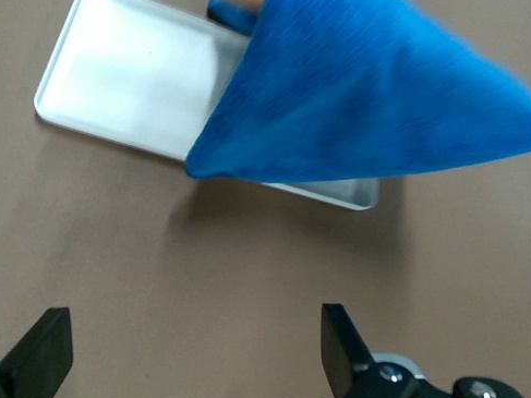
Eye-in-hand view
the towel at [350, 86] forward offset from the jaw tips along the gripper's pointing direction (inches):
1
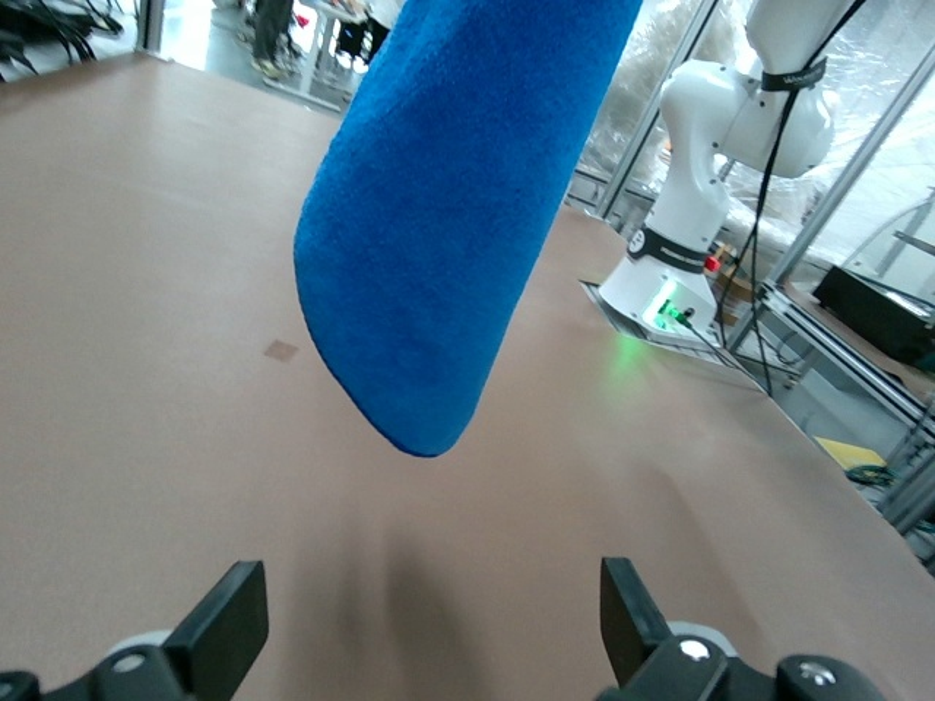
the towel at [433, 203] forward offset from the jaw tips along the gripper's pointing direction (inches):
2
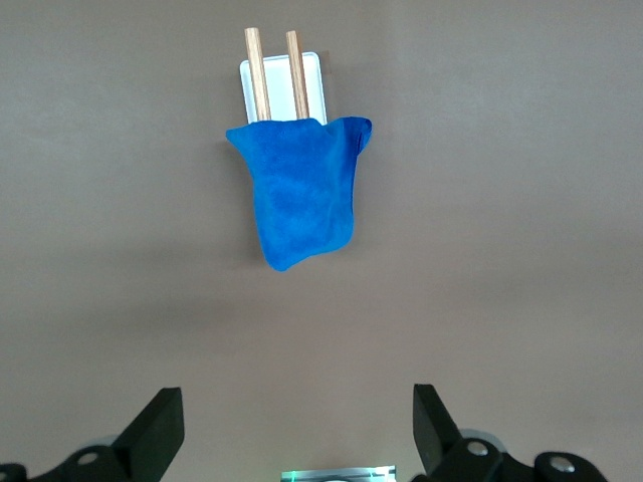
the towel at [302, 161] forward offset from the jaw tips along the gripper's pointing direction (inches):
11
